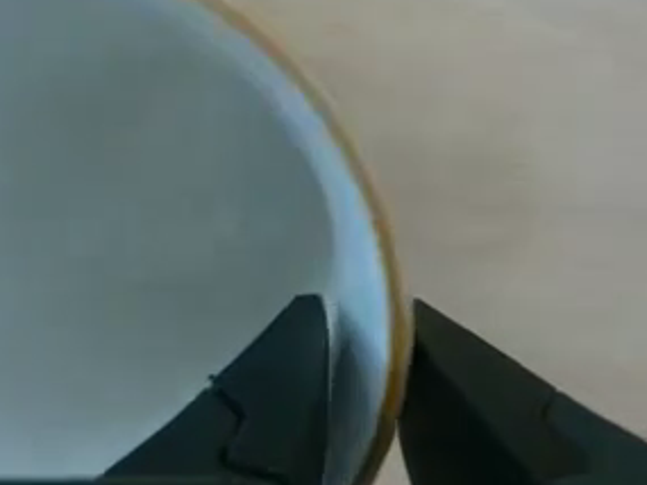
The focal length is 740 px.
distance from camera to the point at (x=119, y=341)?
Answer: 125 mm
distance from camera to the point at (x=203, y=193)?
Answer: 122 mm
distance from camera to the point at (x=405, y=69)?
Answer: 196 mm
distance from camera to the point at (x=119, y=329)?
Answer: 126 mm
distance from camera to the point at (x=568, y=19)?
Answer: 194 mm
